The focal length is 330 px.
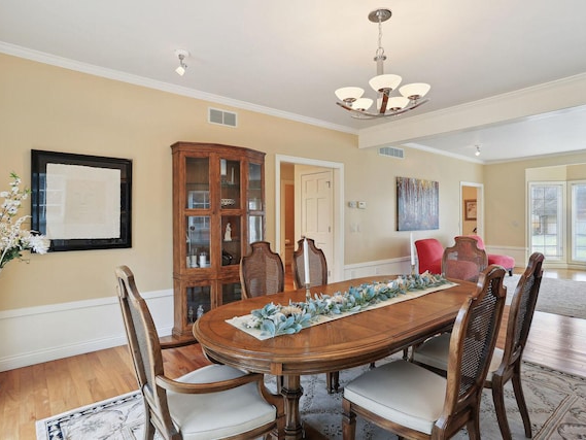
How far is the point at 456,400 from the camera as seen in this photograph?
141 centimetres

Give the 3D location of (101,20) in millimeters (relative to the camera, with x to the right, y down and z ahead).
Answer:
(-1413, -1475, 2471)

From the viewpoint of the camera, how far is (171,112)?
146 inches

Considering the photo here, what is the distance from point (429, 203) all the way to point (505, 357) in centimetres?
551

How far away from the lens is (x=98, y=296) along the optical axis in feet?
10.8

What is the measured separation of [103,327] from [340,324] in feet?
8.77

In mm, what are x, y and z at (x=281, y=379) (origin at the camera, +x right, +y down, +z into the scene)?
(-70, 990, 2074)

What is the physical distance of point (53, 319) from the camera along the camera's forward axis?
3.07 meters

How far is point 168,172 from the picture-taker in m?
3.68

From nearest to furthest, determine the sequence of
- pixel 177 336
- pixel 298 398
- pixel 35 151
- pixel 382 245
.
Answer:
pixel 298 398, pixel 35 151, pixel 177 336, pixel 382 245

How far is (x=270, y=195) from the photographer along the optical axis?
4.52 metres

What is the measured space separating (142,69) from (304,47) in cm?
163

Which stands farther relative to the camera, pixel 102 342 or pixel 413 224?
pixel 413 224

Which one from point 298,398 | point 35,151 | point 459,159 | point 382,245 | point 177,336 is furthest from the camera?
point 459,159

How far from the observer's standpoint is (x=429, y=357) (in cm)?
214

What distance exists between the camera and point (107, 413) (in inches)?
89.1

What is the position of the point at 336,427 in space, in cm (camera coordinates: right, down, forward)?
(27, 131, 211)

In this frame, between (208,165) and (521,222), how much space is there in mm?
8211

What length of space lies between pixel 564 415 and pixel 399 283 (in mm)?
1359

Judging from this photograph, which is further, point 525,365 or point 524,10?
point 525,365

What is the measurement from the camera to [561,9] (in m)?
2.33

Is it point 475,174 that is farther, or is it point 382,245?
point 475,174

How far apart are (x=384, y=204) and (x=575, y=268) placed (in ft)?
18.6
